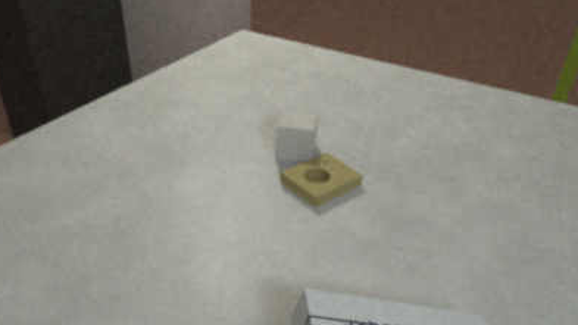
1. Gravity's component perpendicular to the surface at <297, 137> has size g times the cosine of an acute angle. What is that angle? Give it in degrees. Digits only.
88
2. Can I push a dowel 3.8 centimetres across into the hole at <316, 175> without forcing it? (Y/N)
N
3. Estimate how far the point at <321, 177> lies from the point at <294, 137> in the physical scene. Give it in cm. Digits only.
5.0
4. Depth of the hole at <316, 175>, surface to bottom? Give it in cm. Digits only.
1.0
